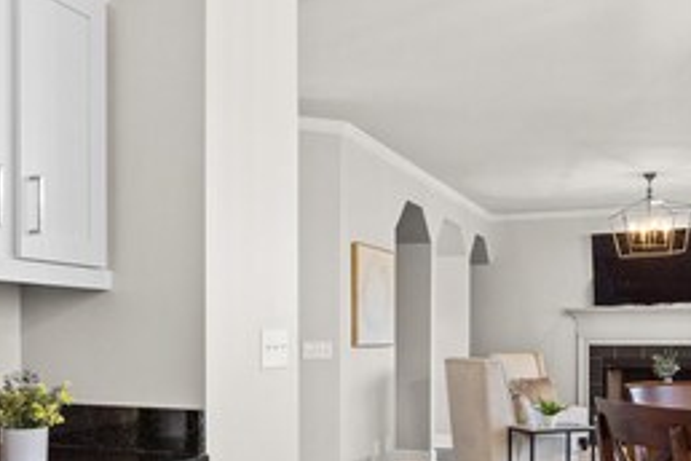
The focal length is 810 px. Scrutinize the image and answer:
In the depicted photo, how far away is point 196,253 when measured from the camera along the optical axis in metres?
2.14

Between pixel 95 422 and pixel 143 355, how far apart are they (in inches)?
9.1

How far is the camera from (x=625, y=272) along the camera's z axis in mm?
8966

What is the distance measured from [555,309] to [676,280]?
4.39ft

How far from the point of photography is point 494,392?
224 inches

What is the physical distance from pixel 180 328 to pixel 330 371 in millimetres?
3499

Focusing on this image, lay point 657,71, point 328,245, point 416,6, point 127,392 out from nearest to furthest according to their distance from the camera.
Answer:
point 127,392
point 416,6
point 657,71
point 328,245

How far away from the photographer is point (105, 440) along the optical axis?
2163 millimetres

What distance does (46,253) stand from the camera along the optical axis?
205 centimetres

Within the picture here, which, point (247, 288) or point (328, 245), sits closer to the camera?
point (247, 288)

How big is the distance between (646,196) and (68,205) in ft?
23.1

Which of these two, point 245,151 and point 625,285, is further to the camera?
point 625,285

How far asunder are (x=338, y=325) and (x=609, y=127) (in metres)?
2.35

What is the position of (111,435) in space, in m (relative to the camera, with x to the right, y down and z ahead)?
(-0.63, 0.56, 2.16)

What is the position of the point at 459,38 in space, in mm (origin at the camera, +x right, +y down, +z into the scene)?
(572, -932, 4193)

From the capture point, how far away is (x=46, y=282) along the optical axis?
204 cm

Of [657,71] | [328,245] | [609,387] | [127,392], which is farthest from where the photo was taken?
[609,387]

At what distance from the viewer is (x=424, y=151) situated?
6.54 metres

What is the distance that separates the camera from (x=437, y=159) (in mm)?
6813

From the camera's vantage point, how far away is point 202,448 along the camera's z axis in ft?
6.77

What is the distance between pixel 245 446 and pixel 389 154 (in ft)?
14.7

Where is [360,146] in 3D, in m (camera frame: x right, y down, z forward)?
(0.11, -0.58, 6.02)

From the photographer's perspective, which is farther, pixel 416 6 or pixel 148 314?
pixel 416 6
